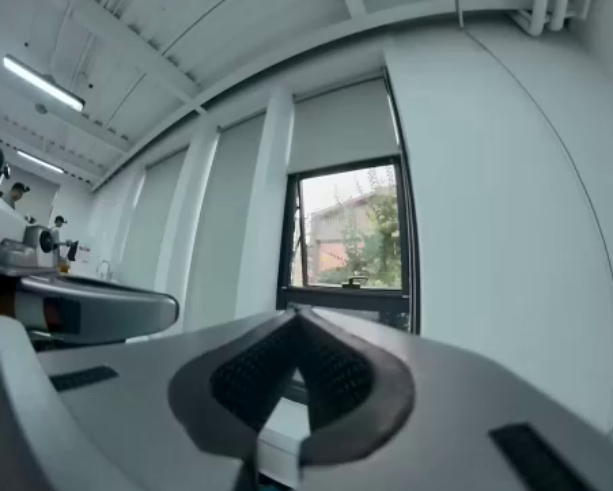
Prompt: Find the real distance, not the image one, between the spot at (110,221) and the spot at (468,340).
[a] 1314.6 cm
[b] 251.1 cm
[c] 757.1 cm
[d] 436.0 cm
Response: [d] 436.0 cm

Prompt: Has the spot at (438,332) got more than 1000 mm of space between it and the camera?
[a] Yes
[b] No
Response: [b] No

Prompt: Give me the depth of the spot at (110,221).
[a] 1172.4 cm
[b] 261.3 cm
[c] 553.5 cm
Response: [b] 261.3 cm

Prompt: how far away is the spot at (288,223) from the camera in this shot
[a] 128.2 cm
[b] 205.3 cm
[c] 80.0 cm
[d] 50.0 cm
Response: [a] 128.2 cm

